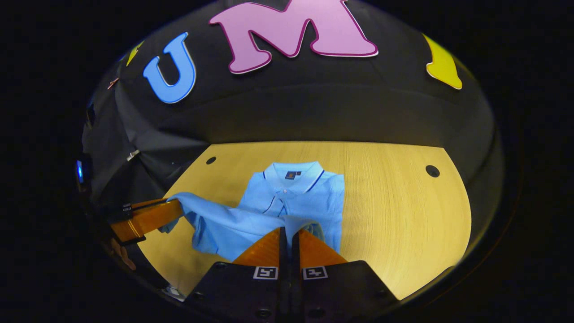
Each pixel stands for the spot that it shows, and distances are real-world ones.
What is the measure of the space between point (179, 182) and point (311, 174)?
578 mm

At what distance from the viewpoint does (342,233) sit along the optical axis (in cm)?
24.5

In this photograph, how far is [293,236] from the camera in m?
0.118

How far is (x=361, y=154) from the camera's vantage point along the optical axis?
1.354 ft

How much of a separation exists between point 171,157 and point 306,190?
2.528 feet

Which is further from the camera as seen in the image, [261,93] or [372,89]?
[261,93]

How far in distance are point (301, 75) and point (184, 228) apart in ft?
1.916

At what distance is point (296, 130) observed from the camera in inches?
19.11

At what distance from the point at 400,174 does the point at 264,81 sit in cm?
46.9

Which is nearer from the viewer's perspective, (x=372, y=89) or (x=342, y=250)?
(x=342, y=250)

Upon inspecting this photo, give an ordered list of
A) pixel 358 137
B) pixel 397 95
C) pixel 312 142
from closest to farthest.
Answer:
pixel 397 95 < pixel 358 137 < pixel 312 142

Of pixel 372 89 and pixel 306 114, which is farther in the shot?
pixel 306 114

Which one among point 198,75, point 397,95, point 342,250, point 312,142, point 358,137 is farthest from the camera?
point 312,142

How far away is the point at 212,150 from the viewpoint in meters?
0.659

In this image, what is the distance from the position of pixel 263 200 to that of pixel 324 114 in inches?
12.75

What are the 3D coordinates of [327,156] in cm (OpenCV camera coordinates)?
(12.7, -3.0, 44.5)

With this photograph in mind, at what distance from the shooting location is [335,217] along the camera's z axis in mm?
278

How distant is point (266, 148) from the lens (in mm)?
561

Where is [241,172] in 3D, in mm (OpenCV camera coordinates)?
(-162, 27, 478)

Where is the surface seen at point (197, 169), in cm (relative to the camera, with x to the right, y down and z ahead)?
(-40.9, 2.4, 55.7)

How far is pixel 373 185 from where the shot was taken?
0.314 metres

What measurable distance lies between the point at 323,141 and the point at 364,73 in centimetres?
31.1

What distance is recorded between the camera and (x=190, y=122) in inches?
19.44
